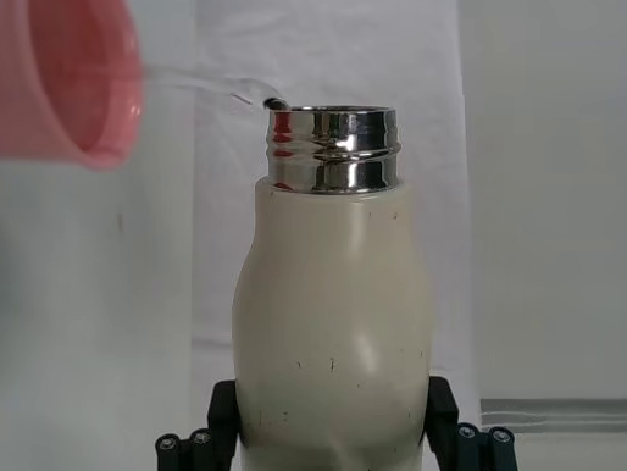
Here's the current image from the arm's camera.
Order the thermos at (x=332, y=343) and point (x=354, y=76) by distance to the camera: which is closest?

The thermos at (x=332, y=343).

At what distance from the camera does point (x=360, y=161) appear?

125 millimeters.

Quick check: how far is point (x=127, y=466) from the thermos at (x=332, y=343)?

284 millimeters.

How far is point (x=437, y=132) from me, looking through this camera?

563 millimeters.

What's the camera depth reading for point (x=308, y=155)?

125 millimeters.

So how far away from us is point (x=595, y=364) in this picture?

739 millimeters.

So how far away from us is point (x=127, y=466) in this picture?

337 millimeters.

